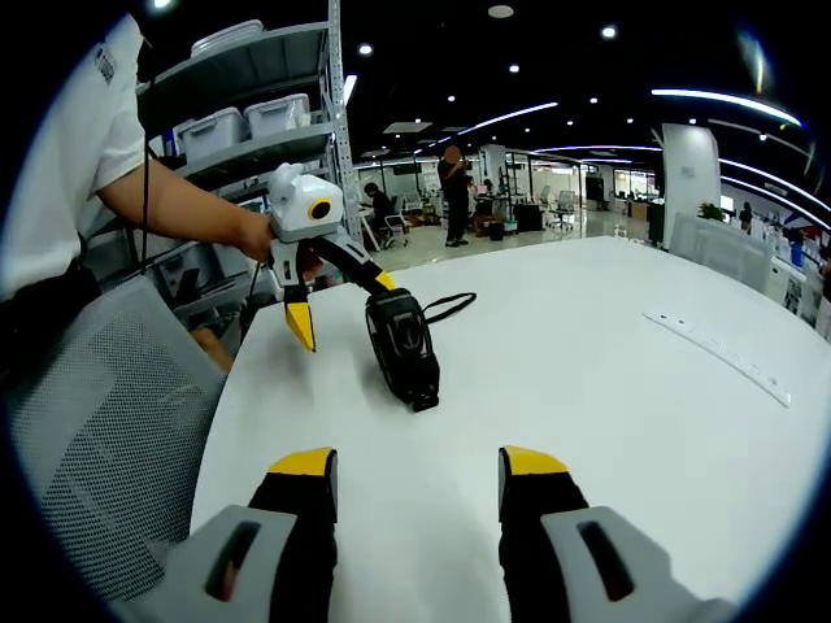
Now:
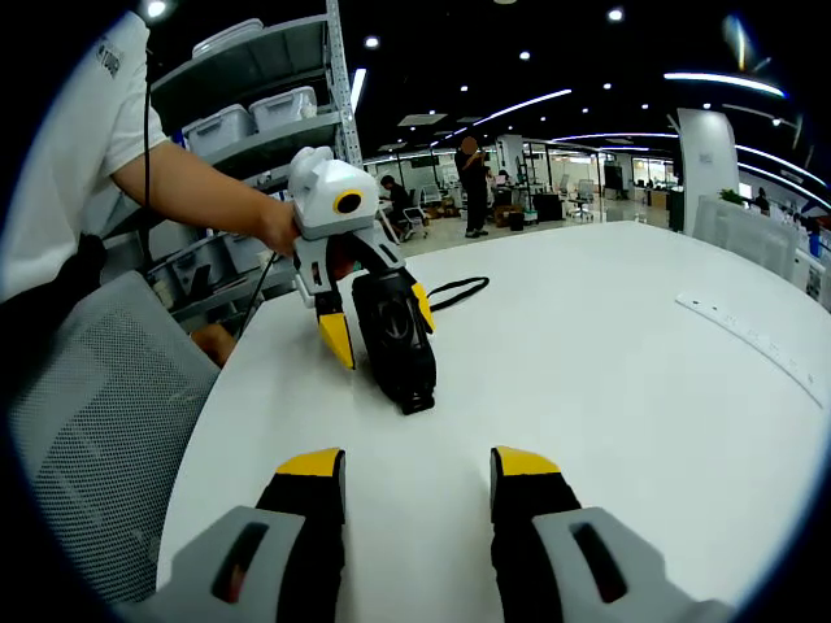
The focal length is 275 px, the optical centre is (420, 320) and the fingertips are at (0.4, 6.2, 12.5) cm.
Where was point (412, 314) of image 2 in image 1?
[422, 328]
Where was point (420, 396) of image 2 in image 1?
[428, 395]
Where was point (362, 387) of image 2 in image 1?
[372, 389]
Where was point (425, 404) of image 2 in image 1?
[431, 402]
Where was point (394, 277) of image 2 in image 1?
[405, 297]
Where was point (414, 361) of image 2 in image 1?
[421, 367]
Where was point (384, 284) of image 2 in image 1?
[398, 303]
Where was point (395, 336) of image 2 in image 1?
[409, 347]
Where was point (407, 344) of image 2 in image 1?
[416, 353]
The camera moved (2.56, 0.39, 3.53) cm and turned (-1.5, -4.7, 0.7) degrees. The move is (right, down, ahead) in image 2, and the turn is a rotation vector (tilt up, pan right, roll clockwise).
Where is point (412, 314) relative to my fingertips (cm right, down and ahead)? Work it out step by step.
Same point in image 1: (422, 328)
Lens distortion: small
Corrected for the turn = (422, 328) rotated by (1.5, 4.7, -0.7) degrees = (445, 321)
Parallax in x = 445 - 412 = 33 px
Pixels from centre = 445 - 420 = 25 px
Depth = (focal length × move right - pixels from centre × move ahead) / parallax = (275 × 2.56 - 25 × 3.53) / 33 = (704 - 88.25) / 33 = 615.75 / 33 = 18.7 cm
Right of the camera = (x - centre x) × depth / focal length = (412 - 420) × 18.7 / 275 = -0.5 cm
Down from the camera = (y - centre y) × depth / focal length = (314 - 320) × 18.7 / 275 = -0.4 cm
From the fingertips = (right, down, depth) - fingertips = (-0.5, -0.4, 18.7) - (0.4, 6.2, 12.5) = (-0.9, -6.6, 6.2) cm
Between the fingers? no
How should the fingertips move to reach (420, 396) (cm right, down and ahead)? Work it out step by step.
Same point in image 1: (428, 395)
Lens distortion: small
Corrected for the turn = (428, 395) rotated by (1.5, 4.7, -0.7) degrees = (451, 387)
Parallax in x = 451 - 420 = 31 px
Pixels from centre = 451 - 420 = 31 px
Depth = (focal length × move right - pixels from centre × move ahead) / parallax = (275 × 2.56 - 31 × 3.53) / 31 = (704 - 109.43) / 31 = 594.57 / 31 = 19.2 cm
Right of the camera = (x - centre x) × depth / focal length = (420 - 420) × 19.2 / 275 = 0.0 cm
Down from the camera = (y - centre y) × depth / focal length = (396 - 320) × 19.2 / 275 = 5.3 cm
From the fingertips = (right, down, depth) - fingertips = (0.0, 5.3, 19.2) - (0.4, 6.2, 12.5) = (-0.4, -0.9, 6.7) cm
Between the fingers? no
